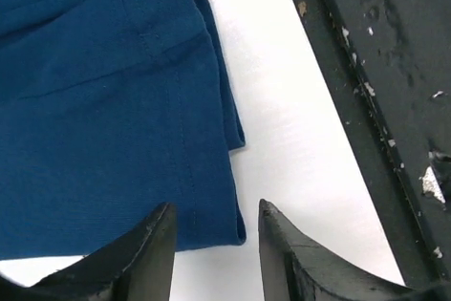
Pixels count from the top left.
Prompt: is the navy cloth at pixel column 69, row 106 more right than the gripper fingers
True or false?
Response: False.

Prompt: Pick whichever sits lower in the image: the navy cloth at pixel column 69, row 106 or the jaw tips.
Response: In the image, the jaw tips appear lower than the navy cloth at pixel column 69, row 106.

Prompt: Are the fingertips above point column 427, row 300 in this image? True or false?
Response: True.

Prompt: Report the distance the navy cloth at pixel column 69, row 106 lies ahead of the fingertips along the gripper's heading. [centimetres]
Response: Roughly 5.8 cm ahead of the tips.

